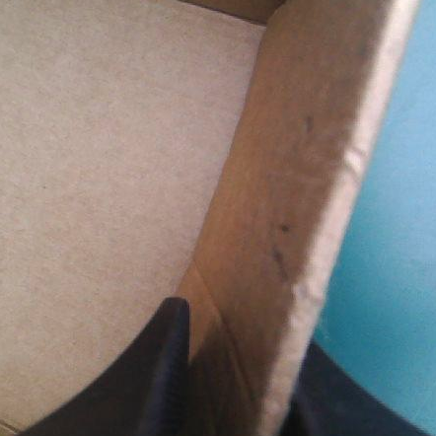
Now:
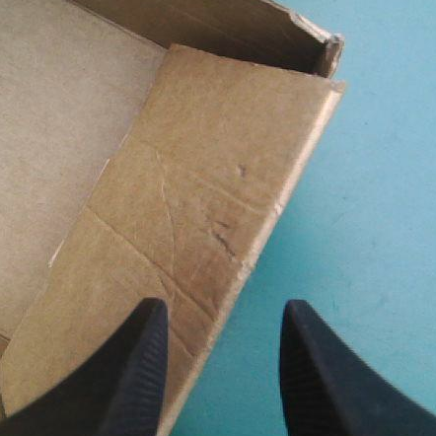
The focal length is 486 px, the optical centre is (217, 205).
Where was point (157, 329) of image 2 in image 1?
on the gripper
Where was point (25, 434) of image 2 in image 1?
on the gripper
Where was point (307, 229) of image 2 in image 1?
out of view
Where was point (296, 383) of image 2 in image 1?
on the gripper
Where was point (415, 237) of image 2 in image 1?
out of view
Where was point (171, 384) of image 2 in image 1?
moved
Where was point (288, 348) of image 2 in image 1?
on the gripper
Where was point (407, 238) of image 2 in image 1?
out of view
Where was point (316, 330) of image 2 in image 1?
on the gripper
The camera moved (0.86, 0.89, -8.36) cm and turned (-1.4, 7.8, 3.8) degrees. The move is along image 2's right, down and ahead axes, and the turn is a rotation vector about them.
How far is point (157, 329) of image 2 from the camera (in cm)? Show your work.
Same point in image 1: it moves with the camera, so can't triangulate
Estimated depth ≈ 10.4 cm
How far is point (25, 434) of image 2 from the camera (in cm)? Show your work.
Same point in image 1: it moves with the camera, so can't triangulate
Estimated depth ≈ 6.5 cm
